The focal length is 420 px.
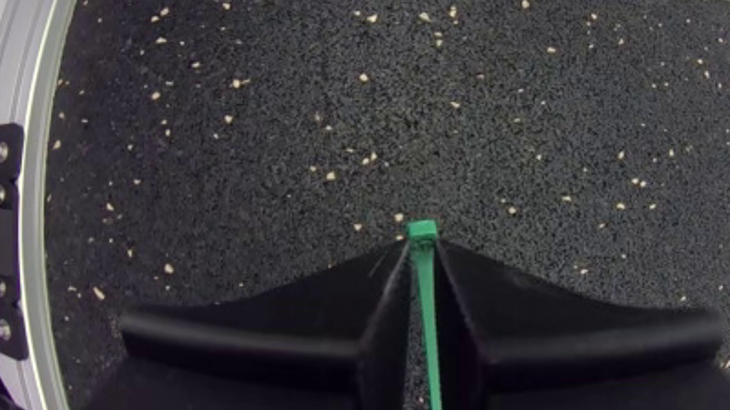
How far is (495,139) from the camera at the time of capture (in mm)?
223

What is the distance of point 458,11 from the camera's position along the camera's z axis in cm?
23.1

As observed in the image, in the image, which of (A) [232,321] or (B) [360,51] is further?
(B) [360,51]

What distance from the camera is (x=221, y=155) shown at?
9.00 inches

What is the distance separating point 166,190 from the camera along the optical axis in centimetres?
22.8

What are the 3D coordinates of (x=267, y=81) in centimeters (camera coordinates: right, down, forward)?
(-5.9, -7.1, 23.2)

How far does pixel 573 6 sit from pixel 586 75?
0.053 meters

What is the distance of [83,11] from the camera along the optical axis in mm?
244

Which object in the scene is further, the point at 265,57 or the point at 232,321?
the point at 265,57

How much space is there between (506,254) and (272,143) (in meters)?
0.143

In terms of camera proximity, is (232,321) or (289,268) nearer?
(232,321)

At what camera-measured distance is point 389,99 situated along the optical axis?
228 mm

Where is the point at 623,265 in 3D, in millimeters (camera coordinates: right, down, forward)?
(152, 42, 214)

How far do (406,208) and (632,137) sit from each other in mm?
151

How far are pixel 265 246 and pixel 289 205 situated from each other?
0.088ft

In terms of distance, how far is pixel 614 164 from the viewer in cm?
21.9

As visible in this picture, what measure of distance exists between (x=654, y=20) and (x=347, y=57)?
0.740ft

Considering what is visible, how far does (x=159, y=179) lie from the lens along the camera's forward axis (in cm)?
22.9

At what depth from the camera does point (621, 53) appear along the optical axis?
225mm

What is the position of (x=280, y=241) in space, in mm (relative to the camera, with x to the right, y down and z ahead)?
(-46, 20, 223)

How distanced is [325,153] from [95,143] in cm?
16.0
